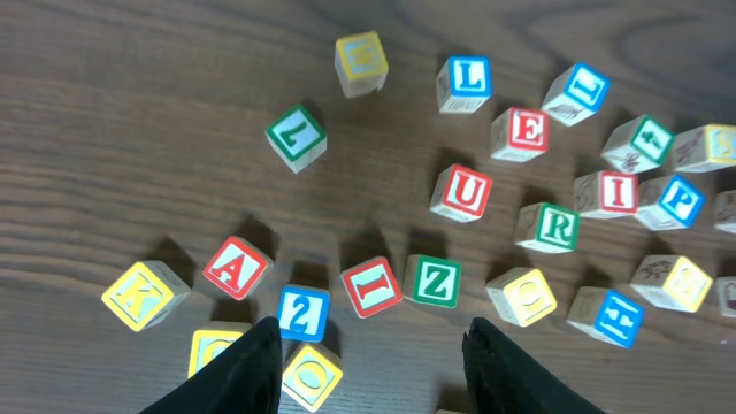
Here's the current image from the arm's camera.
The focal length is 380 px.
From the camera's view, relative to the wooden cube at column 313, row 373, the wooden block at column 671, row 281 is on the right.
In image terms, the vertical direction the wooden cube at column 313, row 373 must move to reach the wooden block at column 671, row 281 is up.
